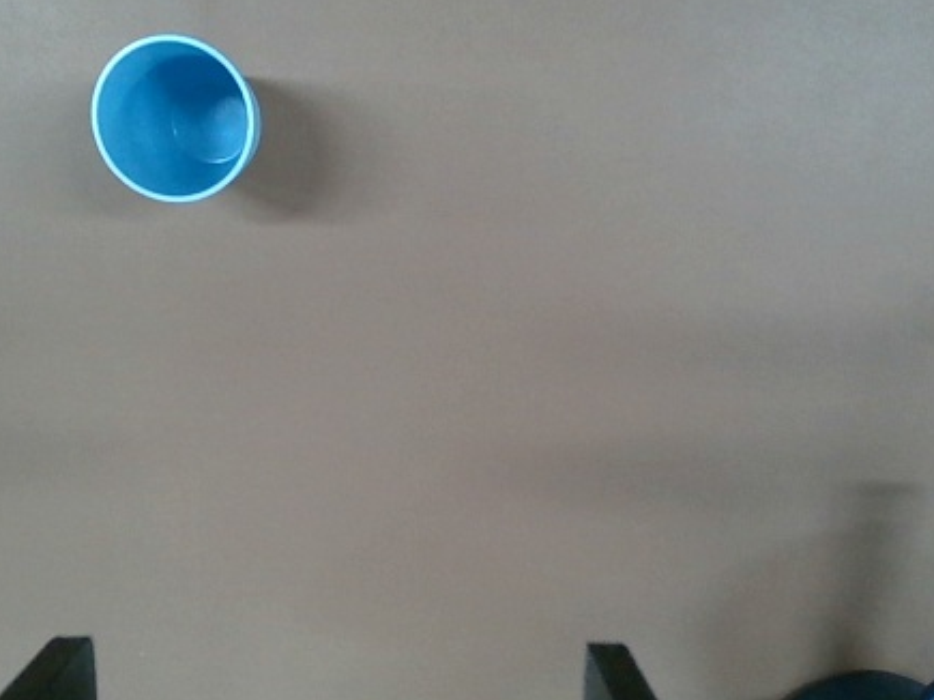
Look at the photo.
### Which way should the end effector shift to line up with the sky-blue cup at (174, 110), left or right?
left

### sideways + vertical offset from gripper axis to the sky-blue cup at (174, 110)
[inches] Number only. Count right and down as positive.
(-4.8, -6.7)

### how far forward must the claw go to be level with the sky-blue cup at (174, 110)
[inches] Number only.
14.1

